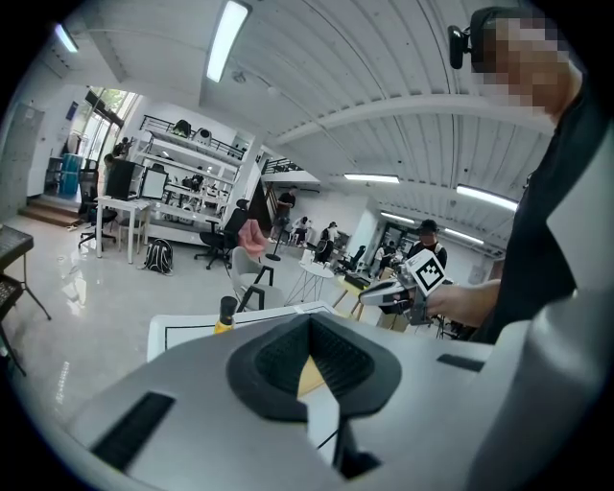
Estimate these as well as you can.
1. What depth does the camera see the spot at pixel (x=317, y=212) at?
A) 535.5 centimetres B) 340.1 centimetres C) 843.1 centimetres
A
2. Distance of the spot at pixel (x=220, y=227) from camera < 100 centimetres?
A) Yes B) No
B
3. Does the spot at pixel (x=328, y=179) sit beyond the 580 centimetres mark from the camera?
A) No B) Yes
A
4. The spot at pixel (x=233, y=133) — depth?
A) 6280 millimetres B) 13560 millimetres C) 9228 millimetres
A
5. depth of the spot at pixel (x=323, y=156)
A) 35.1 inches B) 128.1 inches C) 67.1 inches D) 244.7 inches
B
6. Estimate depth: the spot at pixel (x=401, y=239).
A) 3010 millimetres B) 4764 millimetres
B
